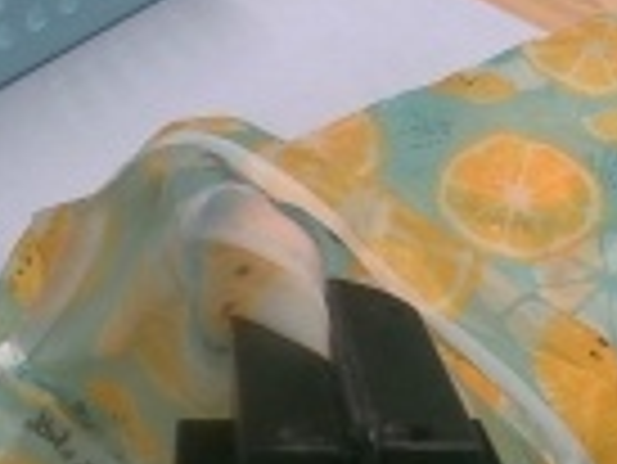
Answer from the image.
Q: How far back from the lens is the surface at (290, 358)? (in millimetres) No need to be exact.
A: 104 mm
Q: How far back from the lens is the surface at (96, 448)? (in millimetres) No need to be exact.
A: 233 mm
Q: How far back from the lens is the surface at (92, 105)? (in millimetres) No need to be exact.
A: 365 mm
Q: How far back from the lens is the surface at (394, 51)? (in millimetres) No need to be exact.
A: 384 mm
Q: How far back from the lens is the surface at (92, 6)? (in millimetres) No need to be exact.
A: 382 mm
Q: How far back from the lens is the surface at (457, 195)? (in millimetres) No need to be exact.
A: 321 mm
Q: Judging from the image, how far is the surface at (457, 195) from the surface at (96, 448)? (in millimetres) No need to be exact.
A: 147 mm
